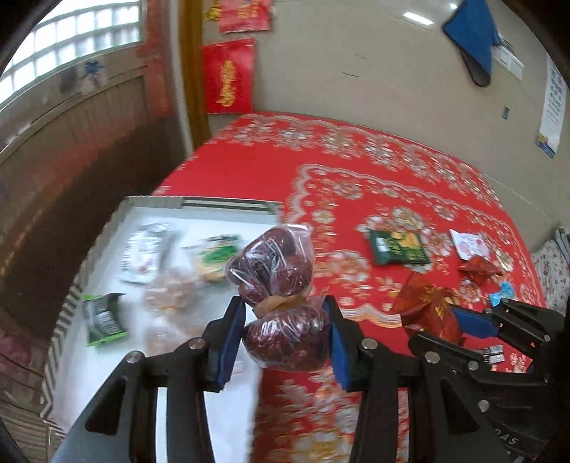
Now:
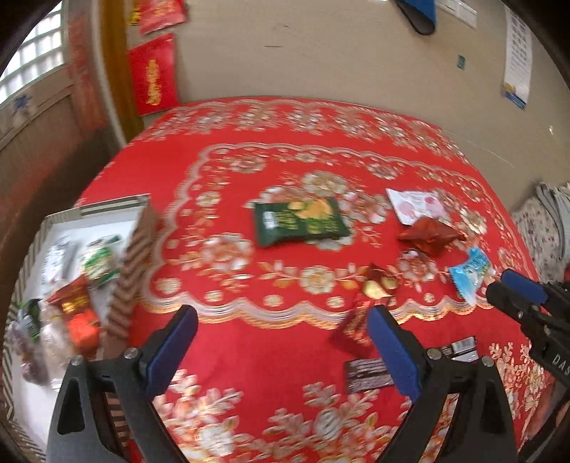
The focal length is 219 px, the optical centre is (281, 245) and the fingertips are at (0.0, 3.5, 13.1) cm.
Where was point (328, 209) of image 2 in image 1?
[416, 241]
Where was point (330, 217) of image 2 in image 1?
[419, 248]
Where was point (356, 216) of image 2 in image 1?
[432, 249]
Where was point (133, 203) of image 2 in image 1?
[259, 207]
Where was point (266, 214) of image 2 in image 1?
[378, 239]
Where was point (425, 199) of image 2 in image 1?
[476, 241]
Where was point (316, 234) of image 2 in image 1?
[412, 260]
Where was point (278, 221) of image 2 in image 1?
[388, 247]
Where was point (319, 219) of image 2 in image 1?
[412, 249]
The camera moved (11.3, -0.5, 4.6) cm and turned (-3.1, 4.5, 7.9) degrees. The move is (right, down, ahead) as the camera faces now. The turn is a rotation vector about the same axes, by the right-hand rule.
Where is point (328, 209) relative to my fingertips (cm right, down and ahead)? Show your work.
In image 1: (416, 241)
Lens distortion: too large to triangulate
Estimated depth ≈ 22.4 cm
Right of the camera = (x - centre x) · depth / focal length = (328 - 281) · 22.4 / 219 = 4.8 cm
Down from the camera = (y - centre y) · depth / focal length = (209 - 245) · 22.4 / 219 = -3.7 cm
Offset = (right, down, depth) - fingertips = (4.8, -3.7, 22.4) - (0.0, 3.5, 13.1) = (4.8, -7.2, 9.3) cm
Between the fingers? no
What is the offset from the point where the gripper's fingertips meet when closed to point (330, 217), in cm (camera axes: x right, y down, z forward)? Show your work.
In image 1: (419, 248)
Lens distortion: too large to triangulate
Estimated depth ≈ 21.9 cm
Right of the camera = (x - centre x) · depth / focal length = (330 - 281) · 21.9 / 219 = 4.9 cm
Down from the camera = (y - centre y) · depth / focal length = (217 - 245) · 21.9 / 219 = -2.8 cm
Offset = (right, down, depth) - fingertips = (4.9, -2.8, 21.9) - (0.0, 3.5, 13.1) = (4.9, -6.3, 8.8) cm
Between the fingers? no
